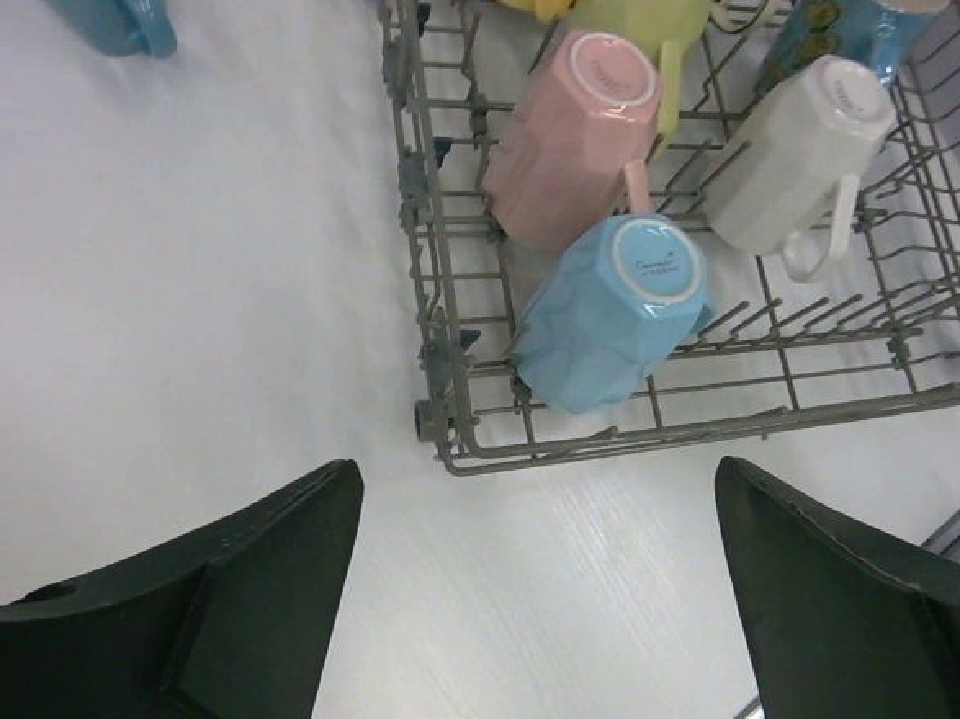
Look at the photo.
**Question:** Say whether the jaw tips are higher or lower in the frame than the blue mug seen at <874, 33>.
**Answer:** The jaw tips are lower in the frame.

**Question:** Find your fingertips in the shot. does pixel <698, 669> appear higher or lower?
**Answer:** Pixel <698, 669> is lower in the shot.

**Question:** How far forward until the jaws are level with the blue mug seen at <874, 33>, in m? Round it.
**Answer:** Approx. 0.36m.

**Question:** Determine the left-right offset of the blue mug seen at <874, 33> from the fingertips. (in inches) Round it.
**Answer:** Just about 8in to the right.

